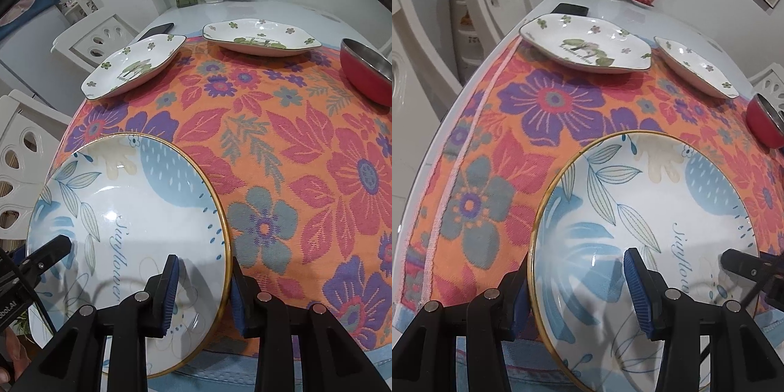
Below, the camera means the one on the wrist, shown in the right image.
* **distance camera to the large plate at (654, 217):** 15.6 cm
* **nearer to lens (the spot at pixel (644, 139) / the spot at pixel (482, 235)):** The spot at pixel (482, 235)
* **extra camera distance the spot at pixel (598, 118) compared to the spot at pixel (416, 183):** 6.6 cm
